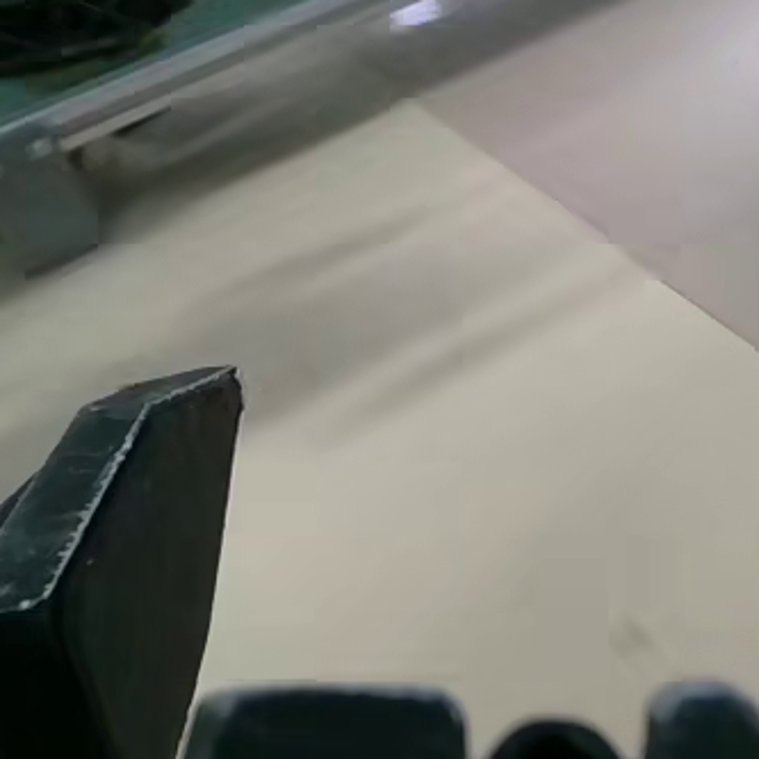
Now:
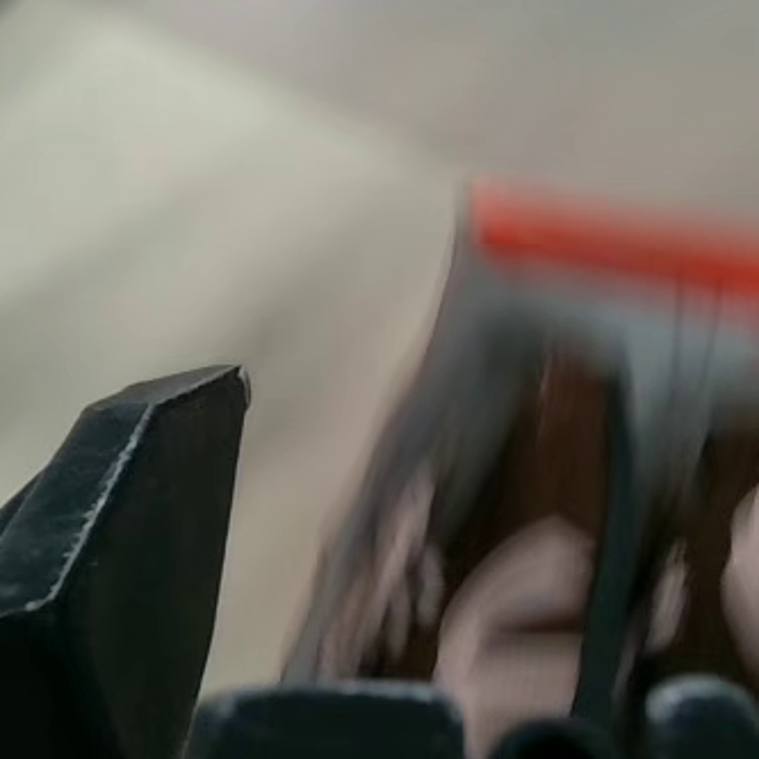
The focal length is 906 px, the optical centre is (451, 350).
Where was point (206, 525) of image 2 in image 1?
on the gripper
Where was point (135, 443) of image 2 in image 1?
on the gripper
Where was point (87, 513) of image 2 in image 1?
on the gripper
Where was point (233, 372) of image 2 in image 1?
on the gripper
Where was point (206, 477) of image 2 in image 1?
on the gripper
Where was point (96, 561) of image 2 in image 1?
on the gripper
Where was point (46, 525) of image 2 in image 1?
on the gripper
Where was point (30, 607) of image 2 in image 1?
on the gripper
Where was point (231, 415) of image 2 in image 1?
on the gripper
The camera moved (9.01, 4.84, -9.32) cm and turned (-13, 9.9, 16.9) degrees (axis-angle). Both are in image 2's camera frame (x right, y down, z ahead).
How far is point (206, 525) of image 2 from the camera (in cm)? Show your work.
Match in image 1: it moves with the camera, so can't triangulate
Depth ≈ 8.5 cm
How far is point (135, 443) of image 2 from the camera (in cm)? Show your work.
Match in image 1: it moves with the camera, so can't triangulate
Depth ≈ 7.1 cm
